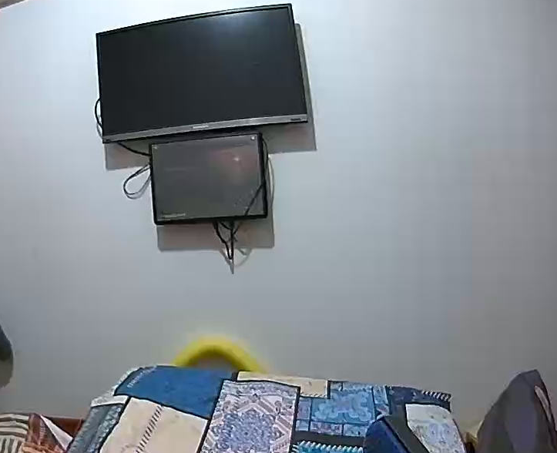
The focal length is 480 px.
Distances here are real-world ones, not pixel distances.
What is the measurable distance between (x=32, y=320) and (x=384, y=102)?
1580mm

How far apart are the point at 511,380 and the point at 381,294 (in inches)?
25.48

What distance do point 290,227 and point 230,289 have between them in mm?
300

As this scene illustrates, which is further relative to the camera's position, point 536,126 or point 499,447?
point 536,126

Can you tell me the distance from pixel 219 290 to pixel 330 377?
0.51 metres

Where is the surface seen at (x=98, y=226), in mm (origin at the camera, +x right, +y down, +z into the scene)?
(-662, -9, 1672)

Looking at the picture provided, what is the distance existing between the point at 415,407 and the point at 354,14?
52.59 inches

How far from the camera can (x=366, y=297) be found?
164.2 cm

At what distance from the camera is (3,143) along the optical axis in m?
1.68

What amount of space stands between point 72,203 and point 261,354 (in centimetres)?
90.2

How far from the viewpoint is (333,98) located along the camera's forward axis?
5.348 ft

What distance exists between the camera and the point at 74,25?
1.66 metres

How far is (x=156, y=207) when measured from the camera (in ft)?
5.21

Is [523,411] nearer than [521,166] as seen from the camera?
Yes

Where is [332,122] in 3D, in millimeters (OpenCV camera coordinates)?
(197, -359, 1632)

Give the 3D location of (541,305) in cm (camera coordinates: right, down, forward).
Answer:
(103.3, 25.5, 161.5)

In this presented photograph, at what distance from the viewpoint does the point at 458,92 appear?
1.61m

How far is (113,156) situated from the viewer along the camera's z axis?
5.468 feet

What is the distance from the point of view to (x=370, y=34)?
1.62 m

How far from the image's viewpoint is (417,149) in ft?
5.32

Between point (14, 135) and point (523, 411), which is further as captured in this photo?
point (14, 135)
